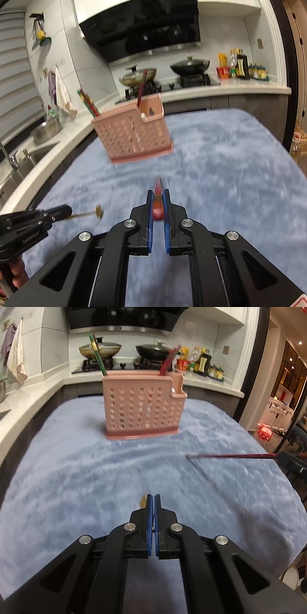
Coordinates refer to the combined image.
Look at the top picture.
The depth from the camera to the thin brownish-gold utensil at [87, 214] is 26.9 cm.
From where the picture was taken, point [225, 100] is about 78.4 cm away.
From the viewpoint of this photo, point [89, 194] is 32.0 cm away.
